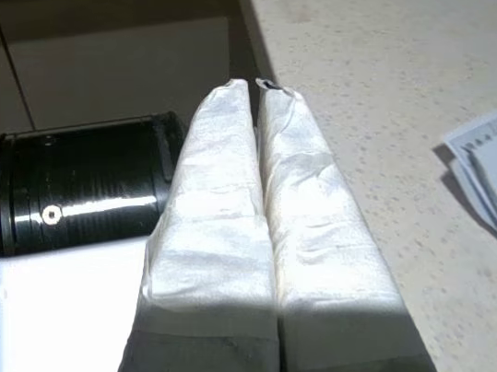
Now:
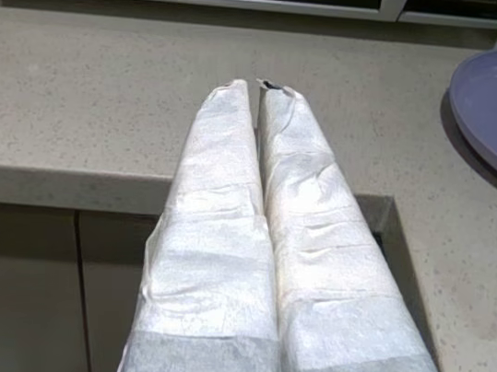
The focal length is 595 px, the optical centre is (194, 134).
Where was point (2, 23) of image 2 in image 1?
out of view
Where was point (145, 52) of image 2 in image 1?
out of view
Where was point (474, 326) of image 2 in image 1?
[289, 16]
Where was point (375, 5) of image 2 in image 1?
out of view
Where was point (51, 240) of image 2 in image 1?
out of view
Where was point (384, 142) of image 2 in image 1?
out of view
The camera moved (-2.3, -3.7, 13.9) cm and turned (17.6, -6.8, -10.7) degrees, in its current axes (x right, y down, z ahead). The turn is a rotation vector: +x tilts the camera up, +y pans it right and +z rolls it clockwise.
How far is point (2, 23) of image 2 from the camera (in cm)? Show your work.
In image 1: out of view, so can't triangulate
Depth by eye ≈ 53.6 cm
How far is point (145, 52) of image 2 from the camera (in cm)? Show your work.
In image 1: out of view, so can't triangulate
Depth by eye ≈ 51.9 cm
